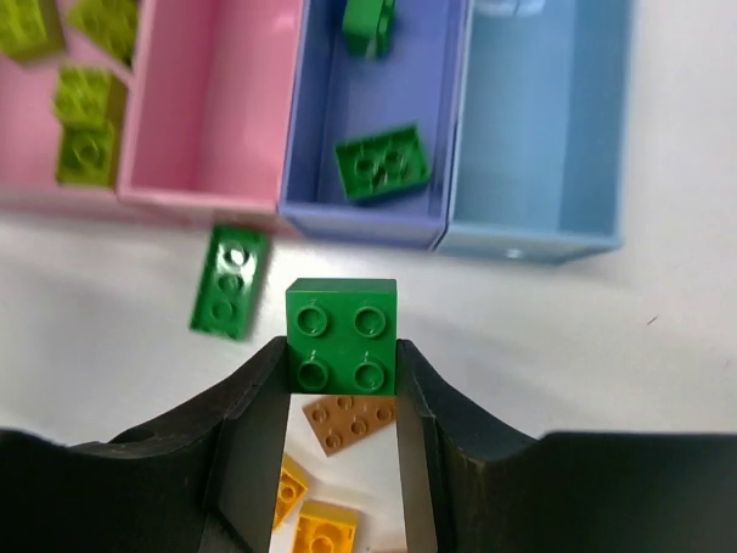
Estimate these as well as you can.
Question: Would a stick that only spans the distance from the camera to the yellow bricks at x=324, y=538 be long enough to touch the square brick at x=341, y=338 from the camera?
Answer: yes

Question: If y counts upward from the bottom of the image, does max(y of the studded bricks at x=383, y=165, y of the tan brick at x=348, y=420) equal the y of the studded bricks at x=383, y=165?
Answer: yes

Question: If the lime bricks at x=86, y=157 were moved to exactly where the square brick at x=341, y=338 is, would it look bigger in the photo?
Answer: yes

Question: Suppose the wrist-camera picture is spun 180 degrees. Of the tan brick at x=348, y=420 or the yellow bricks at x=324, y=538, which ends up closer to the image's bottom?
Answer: the tan brick

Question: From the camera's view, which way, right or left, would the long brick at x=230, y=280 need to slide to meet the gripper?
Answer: right

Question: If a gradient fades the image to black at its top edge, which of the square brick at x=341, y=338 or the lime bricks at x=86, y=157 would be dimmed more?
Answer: the lime bricks

